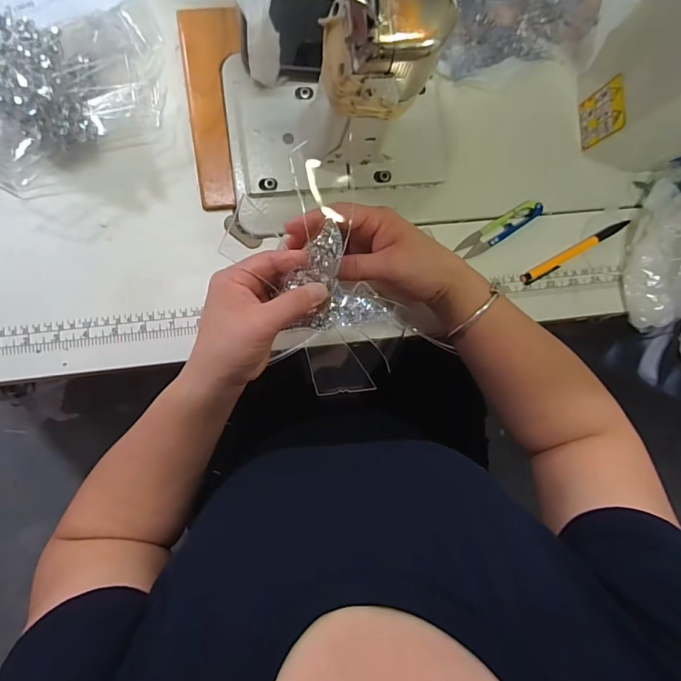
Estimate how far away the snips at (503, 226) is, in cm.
44.0
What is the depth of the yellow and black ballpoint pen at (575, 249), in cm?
44.9
